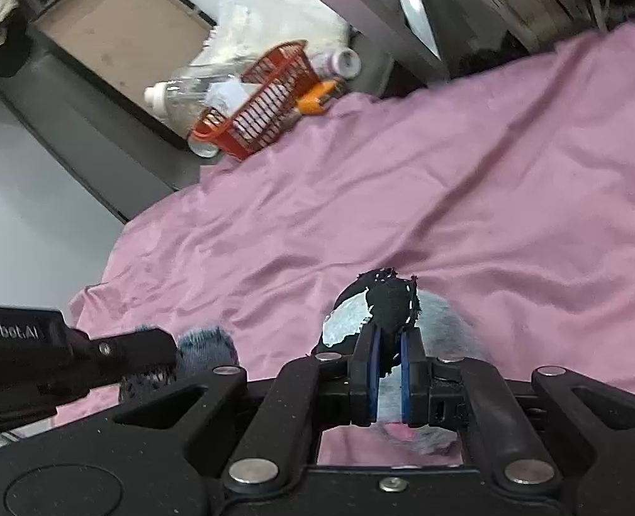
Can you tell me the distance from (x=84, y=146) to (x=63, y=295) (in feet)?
1.710

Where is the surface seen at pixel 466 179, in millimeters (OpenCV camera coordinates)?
(116, -62, 352)

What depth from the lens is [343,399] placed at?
0.308 feet

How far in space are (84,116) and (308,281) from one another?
0.632m

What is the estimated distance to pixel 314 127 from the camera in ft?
1.809

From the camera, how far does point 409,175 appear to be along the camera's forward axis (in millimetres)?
407

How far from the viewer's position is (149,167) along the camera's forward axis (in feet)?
2.729

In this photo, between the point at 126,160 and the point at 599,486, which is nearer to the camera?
the point at 599,486

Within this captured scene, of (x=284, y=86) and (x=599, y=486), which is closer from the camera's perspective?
(x=599, y=486)

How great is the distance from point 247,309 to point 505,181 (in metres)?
0.254

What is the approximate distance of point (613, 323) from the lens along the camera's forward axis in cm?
22.9

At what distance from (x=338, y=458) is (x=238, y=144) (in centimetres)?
48.4

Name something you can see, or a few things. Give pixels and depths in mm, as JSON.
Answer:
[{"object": "grey fuzzy tuft", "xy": [204, 345], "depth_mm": 221}]

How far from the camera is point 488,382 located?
8.6cm

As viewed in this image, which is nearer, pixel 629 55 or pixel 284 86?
pixel 629 55

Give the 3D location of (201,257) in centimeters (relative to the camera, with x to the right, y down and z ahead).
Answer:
(-14.2, 0.1, 56.0)

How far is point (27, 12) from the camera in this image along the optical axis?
1.039m

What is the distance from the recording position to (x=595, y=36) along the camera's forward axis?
0.364 metres
